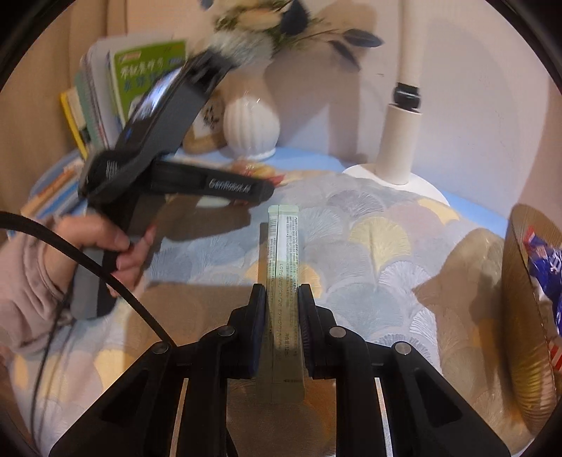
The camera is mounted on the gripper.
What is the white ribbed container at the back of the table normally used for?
Holding flowers
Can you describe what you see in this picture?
A slim pale green stick-shaped item is in front of dark gripper fingers over a table with a patterned cloth, while a hand holds a black device on the left, with a white vase of flowers, some books and a woven basket around the table.
Please report the distance between the lens and the long pale green stick sachet near column 283, row 239.
0.150 m.
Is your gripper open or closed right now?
Your gripper is closed, with its fingers together around the slim pale item.
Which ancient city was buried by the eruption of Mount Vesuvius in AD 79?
Pompeii was buried by the eruption of Mount Vesuvius in AD 79.
